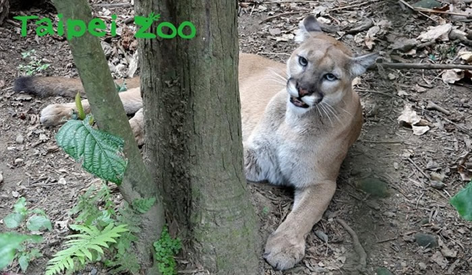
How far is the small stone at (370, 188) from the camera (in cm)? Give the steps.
Opposite edges: (358, 180), (388, 196)
Actual size ≈ 21.5 cm
Apparent size = √((388 - 358)² + (196 - 180)²) = 34 px
Focal length ≈ 590 px
Depth = focal length × actual size / apparent size = 590 × 21.5 / 34 = 373.1 cm
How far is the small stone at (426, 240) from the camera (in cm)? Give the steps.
Opposite edges: (414, 239), (438, 242)
Actual size ≈ 13.1 cm
Apparent size = √((438 - 414)² + (242 - 239)²) = 24 px
Depth = focal length × actual size / apparent size = 590 × 13.1 / 24 = 322.0 cm
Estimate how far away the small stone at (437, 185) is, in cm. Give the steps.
Opposite edges: (429, 184), (445, 186)
Actual size ≈ 10.1 cm
Apparent size = √((445 - 429)² + (186 - 184)²) = 16 px
Depth = focal length × actual size / apparent size = 590 × 10.1 / 16 = 372.4 cm
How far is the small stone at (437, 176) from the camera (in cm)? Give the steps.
Opposite edges: (430, 174), (444, 178)
Actual size ≈ 9.5 cm
Apparent size = √((444 - 430)² + (178 - 174)²) = 15 px
Depth = focal length × actual size / apparent size = 590 × 9.5 / 15 = 373.7 cm
